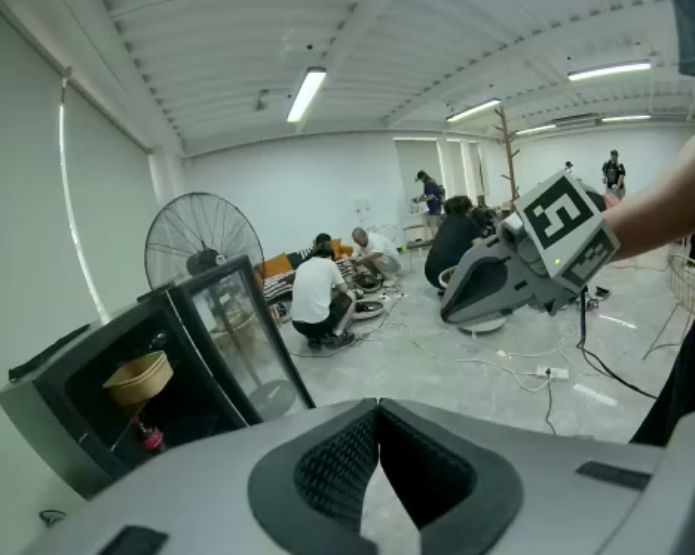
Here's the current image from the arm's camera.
distance from the surface at x=520, y=404 to the surface at x=333, y=205 (meters) = 4.0
the surface at x=468, y=113 ↔ the surface at x=291, y=186 distance (meters) = 3.6
the surface at x=523, y=333 depth value (meters) = 1.4
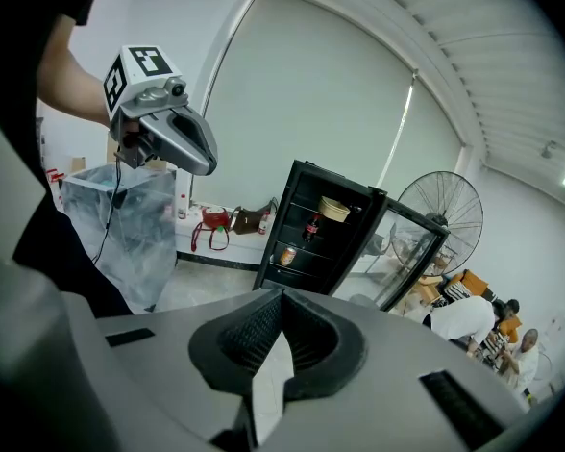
distance from the surface at x=211, y=95 to the surface at x=372, y=249 (meters) = 1.4
the surface at x=284, y=120 ↔ the surface at x=297, y=185 distance (meters) = 0.8
the surface at x=372, y=138 depth value (meters) = 1.1
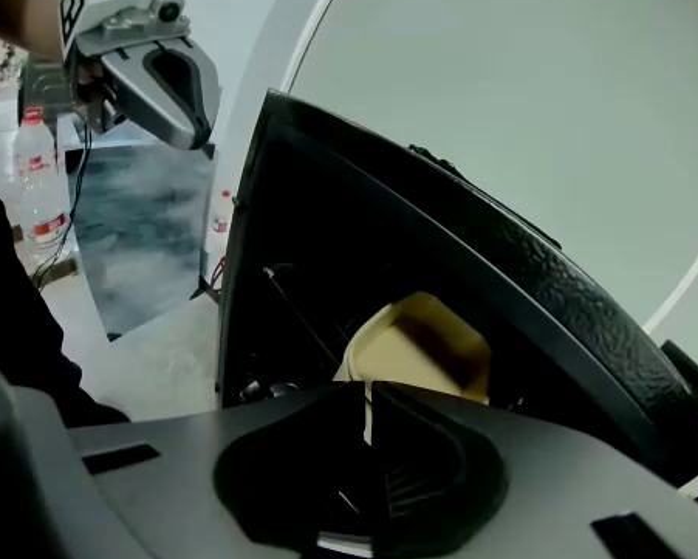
distance from the surface at x=291, y=82 to the surface at x=556, y=127 (meters) = 1.0
the surface at x=488, y=287 ↔ the surface at x=225, y=248 distance (meters) = 1.1
the surface at x=291, y=82 depth value (meters) = 0.8
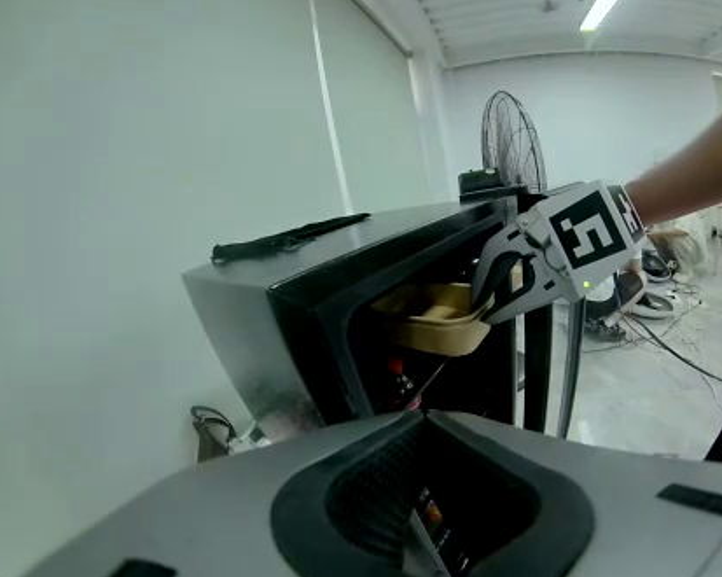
distance from the surface at x=469, y=95 to the surface at x=254, y=354 (meters) = 4.1
the surface at x=499, y=210 ↔ the surface at x=570, y=53 distance (meters) = 4.1
the surface at x=298, y=212 depth value (meters) = 1.1
